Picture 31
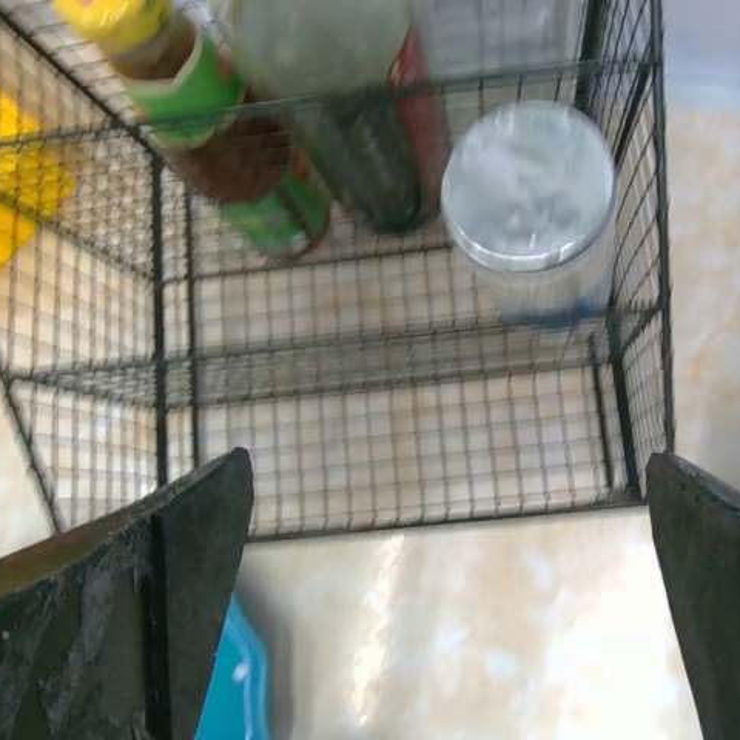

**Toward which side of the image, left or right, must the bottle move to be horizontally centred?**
right

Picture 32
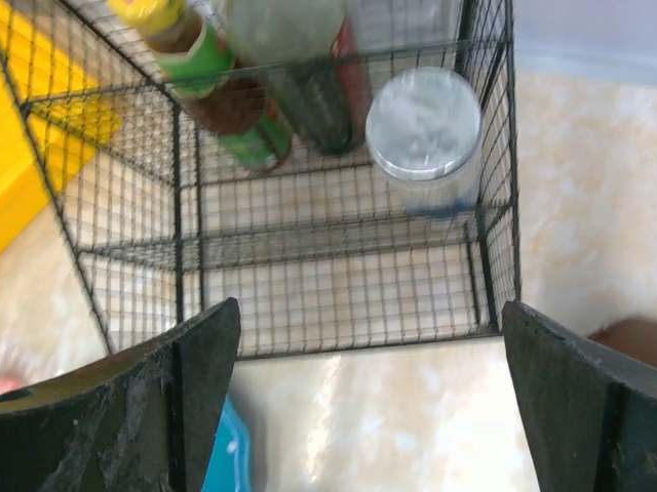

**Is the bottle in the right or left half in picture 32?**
left

